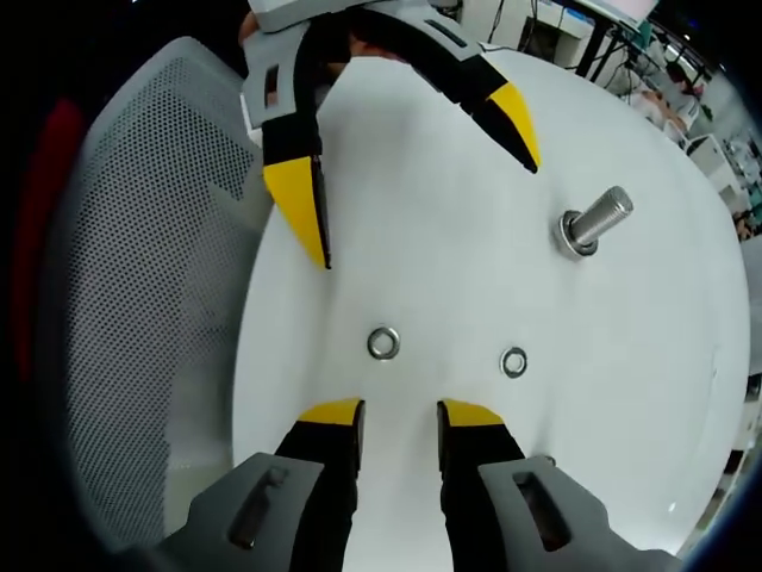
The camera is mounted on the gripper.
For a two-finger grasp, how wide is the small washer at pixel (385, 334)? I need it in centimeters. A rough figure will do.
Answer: 2
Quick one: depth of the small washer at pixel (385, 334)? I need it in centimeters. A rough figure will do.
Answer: 15
